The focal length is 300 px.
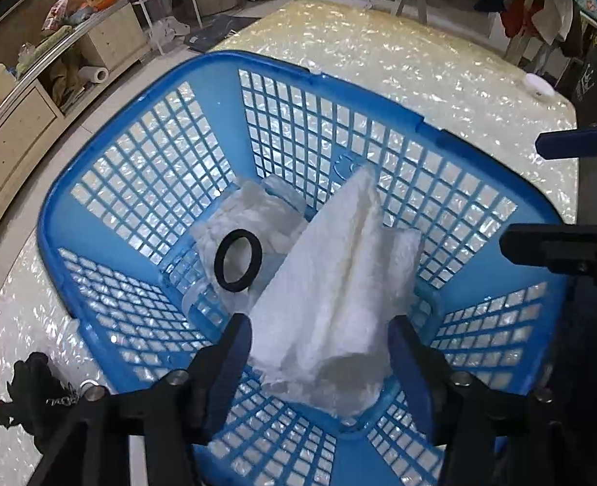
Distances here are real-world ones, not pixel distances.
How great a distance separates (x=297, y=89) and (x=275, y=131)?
5.0 cm

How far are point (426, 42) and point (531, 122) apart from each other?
0.727 ft

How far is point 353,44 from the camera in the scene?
0.380 m

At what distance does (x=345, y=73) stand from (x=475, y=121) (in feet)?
0.596

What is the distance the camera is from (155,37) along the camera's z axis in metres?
1.201

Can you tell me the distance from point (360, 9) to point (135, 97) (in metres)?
0.515

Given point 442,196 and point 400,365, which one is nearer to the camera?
point 400,365

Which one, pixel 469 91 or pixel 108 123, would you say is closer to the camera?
pixel 108 123

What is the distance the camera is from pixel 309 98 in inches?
6.30

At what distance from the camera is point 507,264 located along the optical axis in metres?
0.131

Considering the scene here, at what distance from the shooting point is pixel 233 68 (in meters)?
0.175

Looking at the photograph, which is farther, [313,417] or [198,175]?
[198,175]

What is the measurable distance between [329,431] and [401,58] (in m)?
0.464

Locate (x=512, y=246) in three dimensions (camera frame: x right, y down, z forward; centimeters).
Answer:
(8.4, 0.2, 9.5)

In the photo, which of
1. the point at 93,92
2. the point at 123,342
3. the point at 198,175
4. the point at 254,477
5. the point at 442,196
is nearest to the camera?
the point at 254,477

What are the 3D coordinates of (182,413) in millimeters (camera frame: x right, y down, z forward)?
(-31, 44, 64)

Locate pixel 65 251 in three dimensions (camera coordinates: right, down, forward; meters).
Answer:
(-0.138, 0.005, 0.136)

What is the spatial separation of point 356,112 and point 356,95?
1.0 centimetres

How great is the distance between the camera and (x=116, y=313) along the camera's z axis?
13.6 centimetres

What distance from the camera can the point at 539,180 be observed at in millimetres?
255

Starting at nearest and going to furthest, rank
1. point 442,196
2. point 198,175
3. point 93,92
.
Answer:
point 442,196
point 198,175
point 93,92

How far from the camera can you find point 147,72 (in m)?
1.185

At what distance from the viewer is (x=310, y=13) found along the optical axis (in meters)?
0.446
